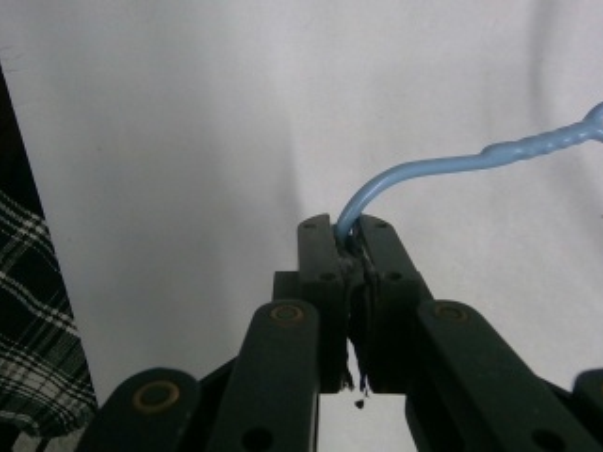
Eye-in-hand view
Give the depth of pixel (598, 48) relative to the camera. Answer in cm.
Roughly 14.5 centimeters from the viewpoint.
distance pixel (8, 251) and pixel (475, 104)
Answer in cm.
I get 22.1 centimeters.
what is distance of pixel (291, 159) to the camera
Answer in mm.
The depth is 147 millimeters.
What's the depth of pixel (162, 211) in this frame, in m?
0.148 meters.
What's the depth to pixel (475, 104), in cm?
Maybe 14.7 centimeters.
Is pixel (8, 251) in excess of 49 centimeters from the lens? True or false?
false
